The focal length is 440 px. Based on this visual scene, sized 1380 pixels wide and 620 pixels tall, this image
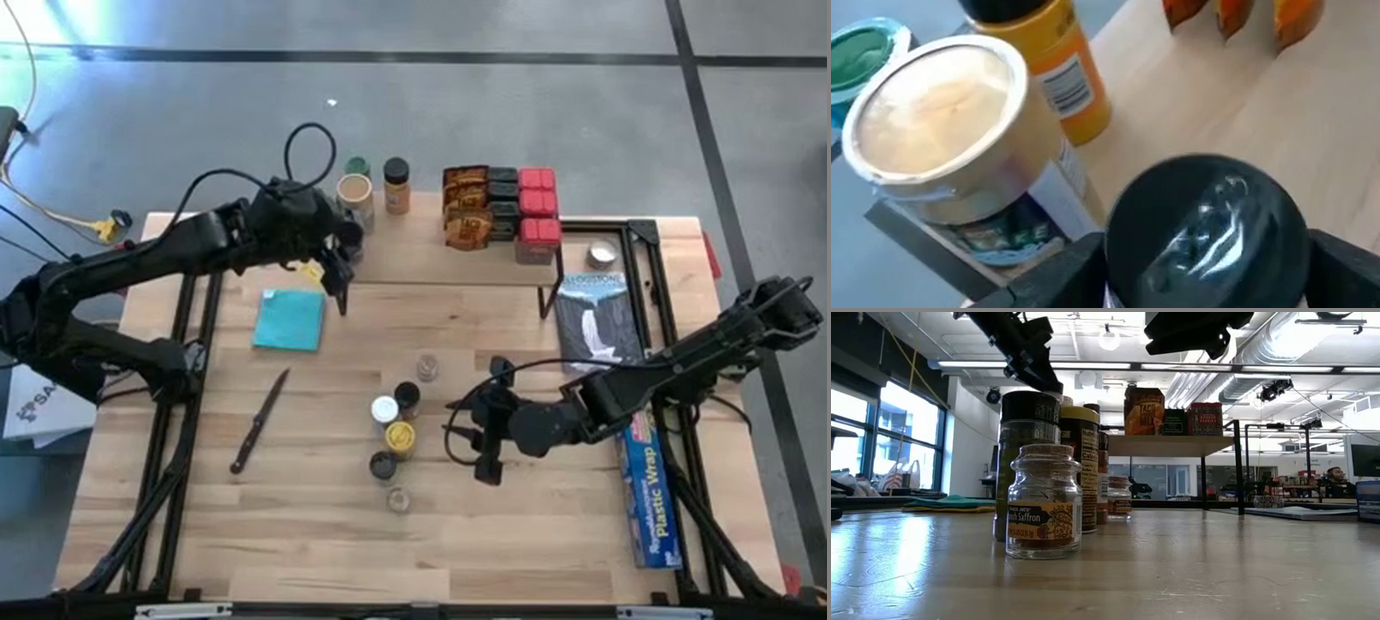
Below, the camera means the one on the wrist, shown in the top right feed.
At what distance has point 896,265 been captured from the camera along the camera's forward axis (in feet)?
4.482

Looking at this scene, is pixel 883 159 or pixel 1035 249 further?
pixel 1035 249

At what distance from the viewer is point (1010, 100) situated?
13.2 cm

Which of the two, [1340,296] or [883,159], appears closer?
[1340,296]

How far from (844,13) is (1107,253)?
260.9 centimetres

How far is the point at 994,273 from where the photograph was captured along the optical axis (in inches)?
6.96

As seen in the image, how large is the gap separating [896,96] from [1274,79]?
0.198m

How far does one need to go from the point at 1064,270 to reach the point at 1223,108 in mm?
192

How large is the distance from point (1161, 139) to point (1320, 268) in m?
0.166

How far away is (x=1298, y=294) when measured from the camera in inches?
3.20

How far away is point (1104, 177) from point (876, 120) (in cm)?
12.5

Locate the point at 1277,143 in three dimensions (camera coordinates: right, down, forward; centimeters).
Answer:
(9.3, -0.6, 22.7)

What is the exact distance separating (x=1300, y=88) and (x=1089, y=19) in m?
1.675

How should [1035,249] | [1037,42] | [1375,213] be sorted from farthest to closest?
[1375,213], [1037,42], [1035,249]

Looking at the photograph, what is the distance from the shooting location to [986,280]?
19.5 centimetres

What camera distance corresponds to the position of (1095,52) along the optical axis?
0.989ft

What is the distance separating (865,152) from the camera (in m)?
0.134

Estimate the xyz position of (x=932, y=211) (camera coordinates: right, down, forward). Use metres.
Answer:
(-0.051, 0.017, 0.136)

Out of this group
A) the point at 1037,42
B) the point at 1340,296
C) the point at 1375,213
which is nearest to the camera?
the point at 1340,296

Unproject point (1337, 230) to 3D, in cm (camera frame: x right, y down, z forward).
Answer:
(10.8, 3.6, 19.0)

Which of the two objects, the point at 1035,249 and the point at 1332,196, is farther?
the point at 1332,196

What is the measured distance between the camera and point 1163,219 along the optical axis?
0.092 m

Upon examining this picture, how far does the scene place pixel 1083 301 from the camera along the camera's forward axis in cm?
8.3
